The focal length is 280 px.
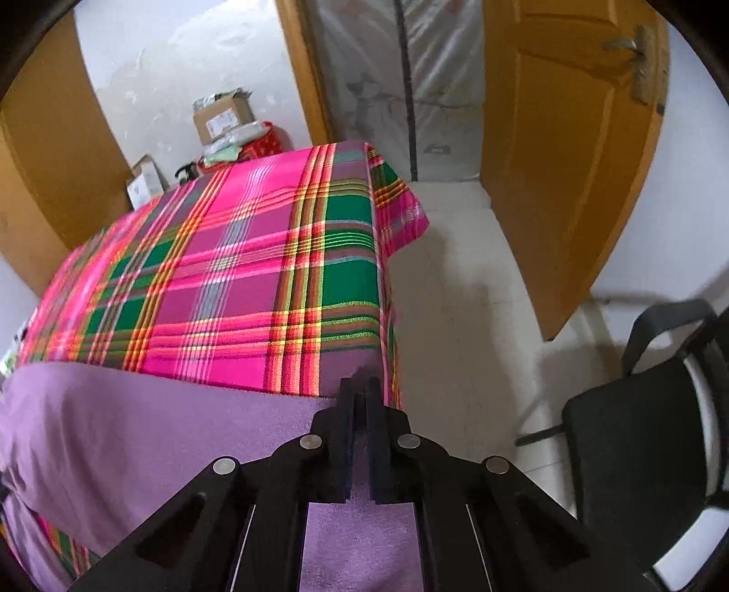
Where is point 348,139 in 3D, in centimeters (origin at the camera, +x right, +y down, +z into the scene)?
(-7.1, -87.5, 122.5)

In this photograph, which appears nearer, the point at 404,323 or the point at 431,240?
the point at 404,323

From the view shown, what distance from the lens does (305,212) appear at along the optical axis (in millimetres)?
218

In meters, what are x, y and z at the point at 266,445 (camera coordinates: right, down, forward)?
(-0.045, 0.062, 0.117)

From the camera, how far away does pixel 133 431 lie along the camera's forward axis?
4.78 inches

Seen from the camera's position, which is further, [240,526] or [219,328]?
[219,328]

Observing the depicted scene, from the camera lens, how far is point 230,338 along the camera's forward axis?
0.522 ft

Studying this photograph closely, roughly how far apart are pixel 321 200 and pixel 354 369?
0.510 feet

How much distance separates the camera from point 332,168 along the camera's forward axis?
259 millimetres

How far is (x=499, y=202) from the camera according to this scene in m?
1.167

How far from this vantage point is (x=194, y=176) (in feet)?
3.341

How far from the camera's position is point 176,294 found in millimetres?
192

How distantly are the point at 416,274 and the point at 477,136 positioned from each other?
880 millimetres

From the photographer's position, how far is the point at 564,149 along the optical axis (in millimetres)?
541

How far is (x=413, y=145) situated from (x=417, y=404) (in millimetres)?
1245

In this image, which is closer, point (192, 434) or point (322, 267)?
point (192, 434)

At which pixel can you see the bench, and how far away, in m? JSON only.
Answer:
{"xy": [255, 255], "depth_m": 0.199}

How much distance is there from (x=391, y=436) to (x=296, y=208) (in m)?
0.201
